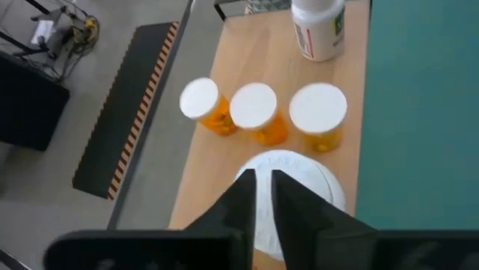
[request] Image-space vertical direction needed to move the white cap seen at 318,105 onto the white bottle: up or down?
[reply] Up.
[request] Is the white cap seen at 318,105 less wide than 6 centimeters? (yes/no)
[reply] Yes.
[request] Give the horizontal direction the white bottle has to move in to be centred in the image.
[reply] Left.
